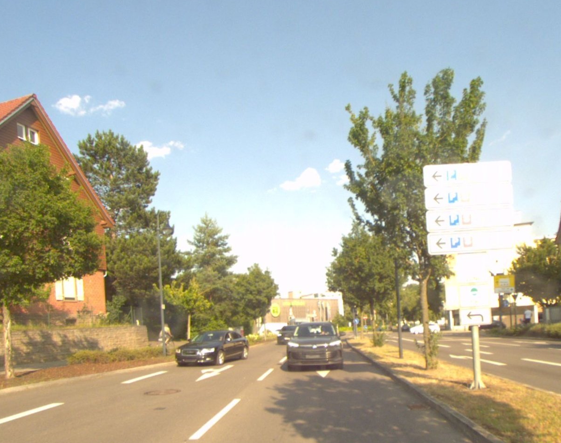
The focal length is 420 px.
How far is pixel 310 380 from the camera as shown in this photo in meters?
11.5

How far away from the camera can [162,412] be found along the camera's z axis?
26.3 feet

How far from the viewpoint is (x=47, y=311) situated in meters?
25.1

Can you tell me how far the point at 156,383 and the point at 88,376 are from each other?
9.33 ft

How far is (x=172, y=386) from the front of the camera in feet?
37.8

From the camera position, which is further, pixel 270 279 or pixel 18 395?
pixel 270 279

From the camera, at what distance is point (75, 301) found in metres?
27.0

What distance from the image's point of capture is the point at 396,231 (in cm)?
1100

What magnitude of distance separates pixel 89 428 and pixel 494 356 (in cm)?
1525

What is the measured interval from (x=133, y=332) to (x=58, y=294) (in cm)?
465

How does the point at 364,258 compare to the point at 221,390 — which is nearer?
the point at 221,390

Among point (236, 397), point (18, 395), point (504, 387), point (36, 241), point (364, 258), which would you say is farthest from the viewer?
point (364, 258)

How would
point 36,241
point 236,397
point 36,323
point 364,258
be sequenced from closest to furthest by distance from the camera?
1. point 236,397
2. point 36,241
3. point 364,258
4. point 36,323

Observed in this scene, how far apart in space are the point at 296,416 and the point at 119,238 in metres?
25.3

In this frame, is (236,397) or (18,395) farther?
(18,395)

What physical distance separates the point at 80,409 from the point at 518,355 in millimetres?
16003

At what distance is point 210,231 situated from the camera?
40.6 metres

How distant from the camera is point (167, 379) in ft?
43.5

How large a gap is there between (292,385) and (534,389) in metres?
5.87

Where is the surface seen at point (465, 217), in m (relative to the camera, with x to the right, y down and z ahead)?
(3.60, -0.07, 8.18)

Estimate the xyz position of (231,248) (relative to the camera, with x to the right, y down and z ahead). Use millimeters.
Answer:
(-4541, 2765, 42226)

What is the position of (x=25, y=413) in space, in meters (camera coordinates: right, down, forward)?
(-5.29, 3.98, 8.64)

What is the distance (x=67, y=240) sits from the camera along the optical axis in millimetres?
13902
